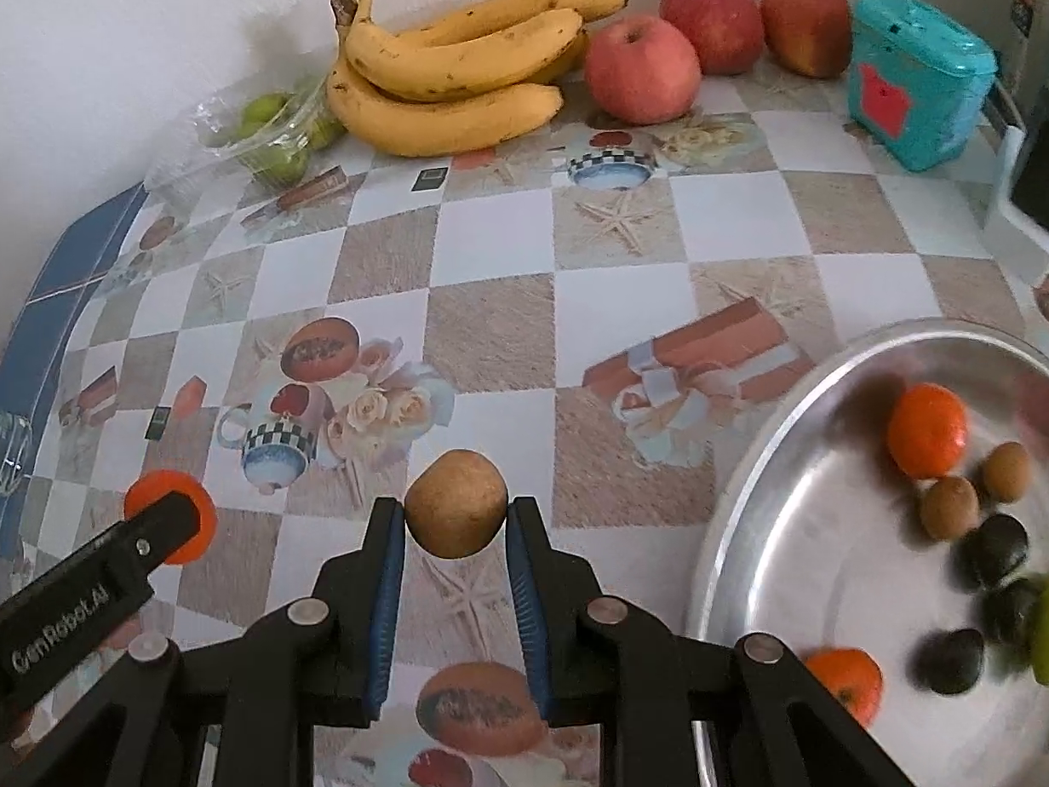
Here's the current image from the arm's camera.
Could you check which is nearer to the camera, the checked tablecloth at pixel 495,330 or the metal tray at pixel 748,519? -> the metal tray
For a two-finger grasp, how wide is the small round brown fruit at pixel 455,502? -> 2.7 cm
